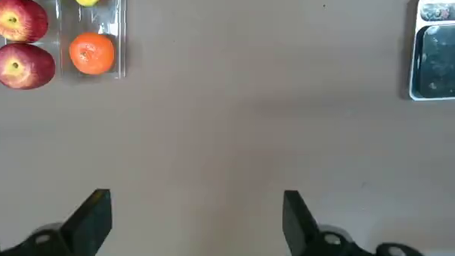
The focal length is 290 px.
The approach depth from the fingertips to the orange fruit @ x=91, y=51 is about 35.0 cm.
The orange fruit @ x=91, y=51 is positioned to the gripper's left.
